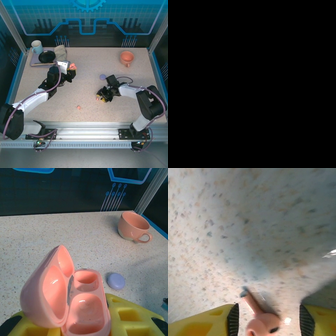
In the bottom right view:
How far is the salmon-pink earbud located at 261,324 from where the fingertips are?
0.5 in
